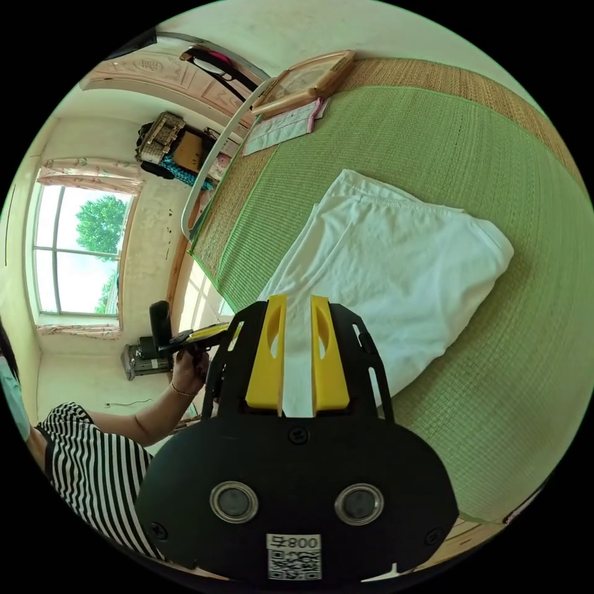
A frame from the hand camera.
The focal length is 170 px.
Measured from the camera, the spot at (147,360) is 238.9 cm away.
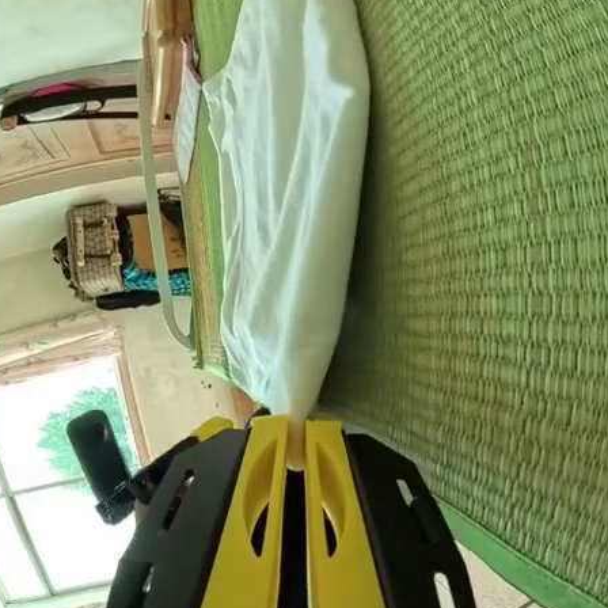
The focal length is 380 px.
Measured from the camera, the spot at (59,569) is 277.8 cm away.
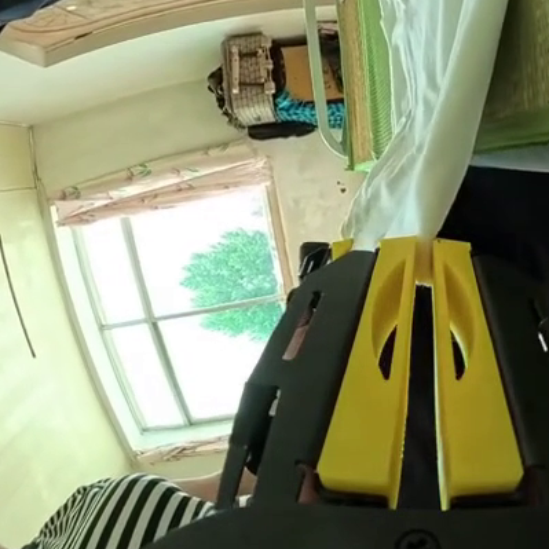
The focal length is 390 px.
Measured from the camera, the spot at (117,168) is 341.2 cm away.
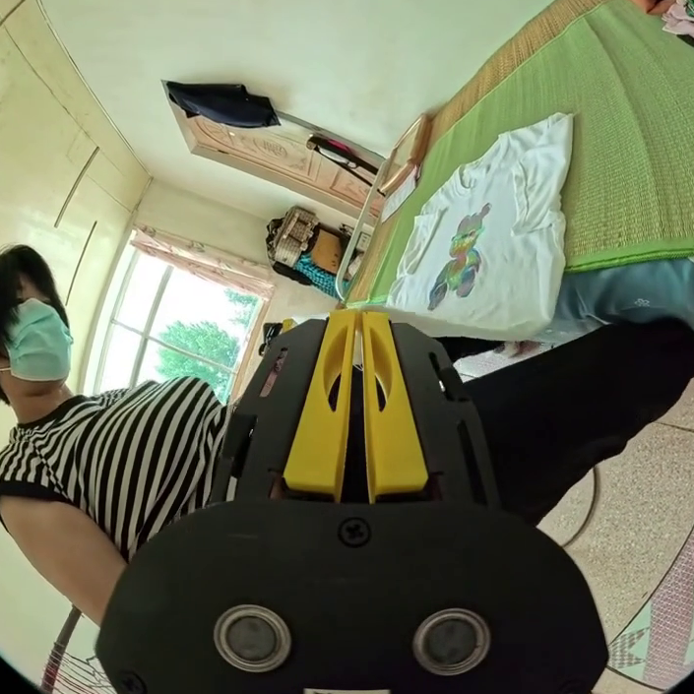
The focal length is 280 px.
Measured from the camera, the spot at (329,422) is 7.5 cm away.
